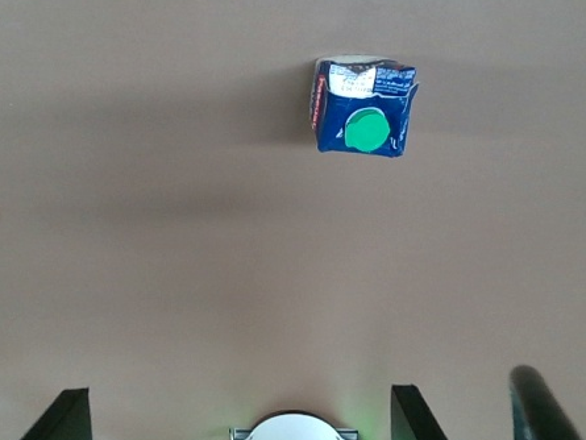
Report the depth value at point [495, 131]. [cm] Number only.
58.1

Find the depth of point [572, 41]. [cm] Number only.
54.4

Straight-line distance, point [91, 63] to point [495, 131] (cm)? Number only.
46.2

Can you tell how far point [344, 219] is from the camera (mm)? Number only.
623

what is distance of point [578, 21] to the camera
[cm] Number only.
53.7

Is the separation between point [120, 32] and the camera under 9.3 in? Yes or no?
no

